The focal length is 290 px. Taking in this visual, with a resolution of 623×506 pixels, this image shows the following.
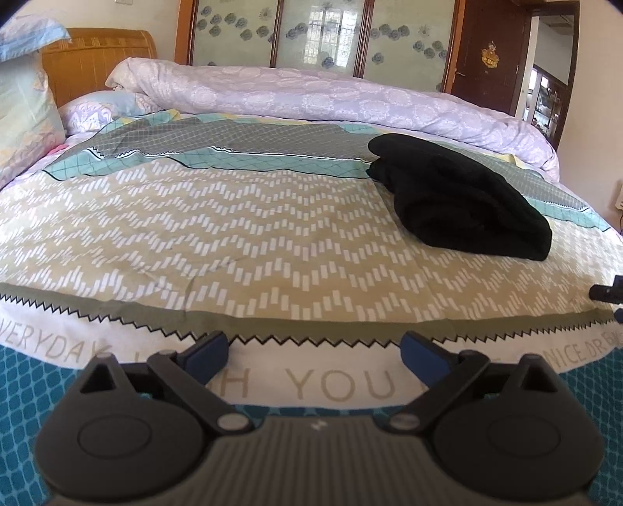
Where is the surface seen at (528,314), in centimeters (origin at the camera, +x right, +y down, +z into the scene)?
(17.9, 3.9, 19.9)

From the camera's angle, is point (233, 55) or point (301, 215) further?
point (233, 55)

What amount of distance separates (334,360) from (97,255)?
203 millimetres

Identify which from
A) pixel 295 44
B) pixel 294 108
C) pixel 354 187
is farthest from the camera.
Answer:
pixel 295 44

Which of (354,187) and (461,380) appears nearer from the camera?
(461,380)

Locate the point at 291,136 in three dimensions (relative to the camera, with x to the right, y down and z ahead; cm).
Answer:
(-5.2, -25.9, 52.8)

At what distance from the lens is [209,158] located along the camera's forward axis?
0.391m

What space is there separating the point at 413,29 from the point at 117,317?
245.6 centimetres

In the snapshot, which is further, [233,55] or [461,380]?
[233,55]

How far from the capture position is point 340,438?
5.6cm

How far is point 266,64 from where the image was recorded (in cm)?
172.7

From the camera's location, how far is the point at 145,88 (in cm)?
74.3

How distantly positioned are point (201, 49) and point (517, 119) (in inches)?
83.55

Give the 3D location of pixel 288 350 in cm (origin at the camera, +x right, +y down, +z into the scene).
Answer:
(-1.6, 4.4, 15.1)

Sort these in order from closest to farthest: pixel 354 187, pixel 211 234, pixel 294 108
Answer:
pixel 211 234 < pixel 354 187 < pixel 294 108

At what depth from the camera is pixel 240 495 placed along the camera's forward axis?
1.53 inches

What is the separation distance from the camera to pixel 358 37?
1.623m

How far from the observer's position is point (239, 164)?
15.08 inches

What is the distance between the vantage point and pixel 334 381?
0.137 meters

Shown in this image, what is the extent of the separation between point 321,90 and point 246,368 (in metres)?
0.963

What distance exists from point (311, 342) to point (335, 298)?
41 mm

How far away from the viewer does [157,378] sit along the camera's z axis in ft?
0.243

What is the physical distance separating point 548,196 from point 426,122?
0.495m
